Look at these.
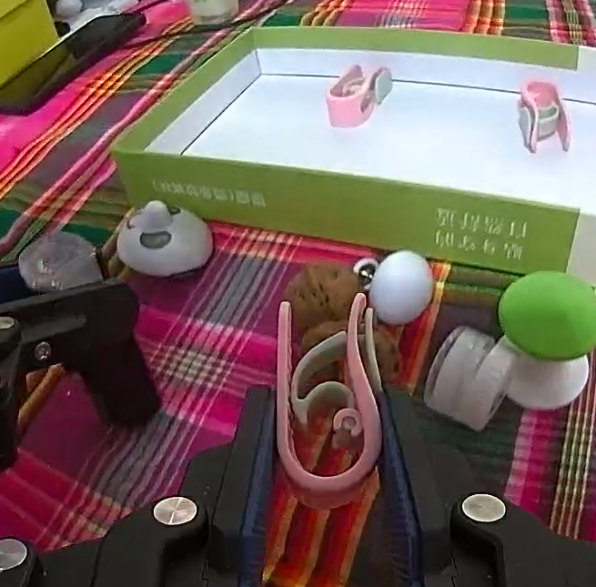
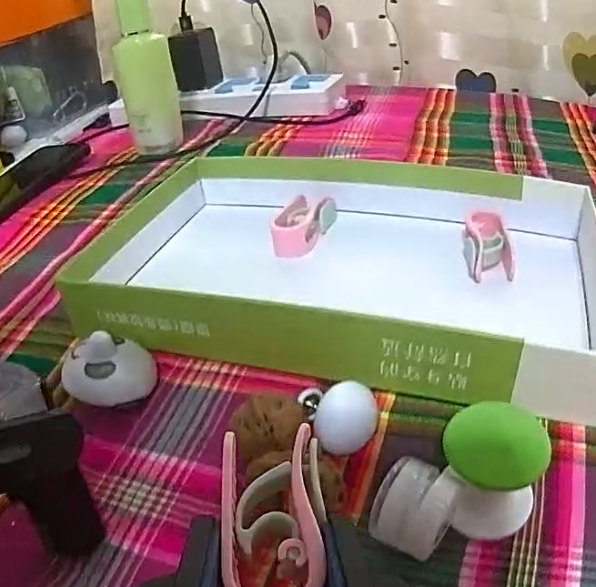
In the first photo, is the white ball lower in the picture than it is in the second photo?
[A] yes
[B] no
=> [B] no
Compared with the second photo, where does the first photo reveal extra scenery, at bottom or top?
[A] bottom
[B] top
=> [A] bottom
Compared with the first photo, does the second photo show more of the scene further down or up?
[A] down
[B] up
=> [B] up
